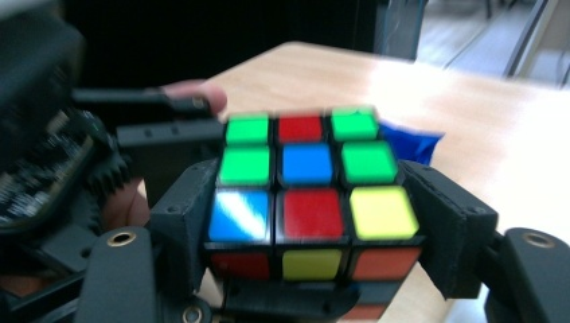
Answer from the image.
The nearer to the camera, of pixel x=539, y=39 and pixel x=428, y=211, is pixel x=428, y=211.
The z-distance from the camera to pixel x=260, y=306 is 8.3 cm.
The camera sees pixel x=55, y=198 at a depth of 8.2 cm.
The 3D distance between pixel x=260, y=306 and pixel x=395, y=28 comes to 184.5 cm.
